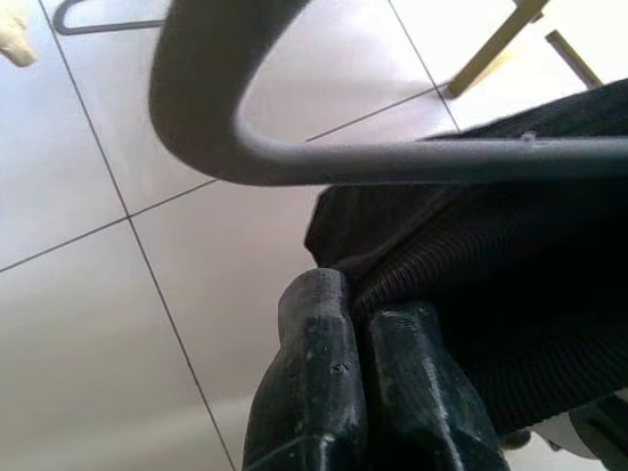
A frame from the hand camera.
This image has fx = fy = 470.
Could you tell me how far apart the spot at (68, 79) and the spot at (74, 124) really are in metres? Roughly is fine. 0.08 meters.
Report the depth value at the spot at (68, 79). Give it in metres. Roughly is fine. 0.75 meters.
Could you estimate how far the spot at (377, 43) is from the camera in metres? Roughly is fine. 0.81 meters.
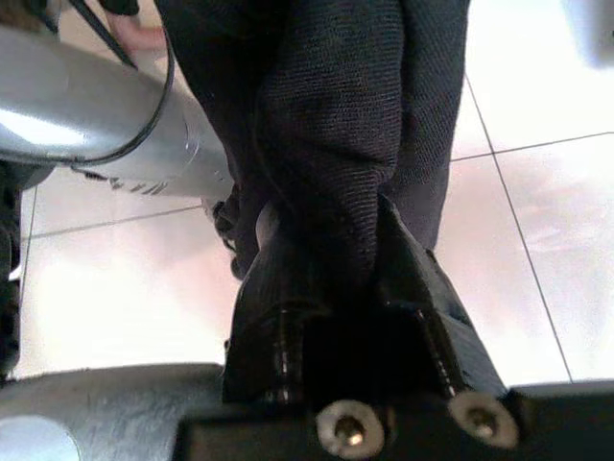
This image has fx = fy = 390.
Could you tell me how far apart the spot at (396, 421) and the spot at (94, 92) really are in metres? Roughly is fine. 0.27 meters.
Report the depth value at the spot at (396, 421). Give it in metres. Roughly is fine. 0.06 meters.
Could you estimate how far the spot at (136, 135) is from the camera in metres? Roughly is fine. 0.27 meters.
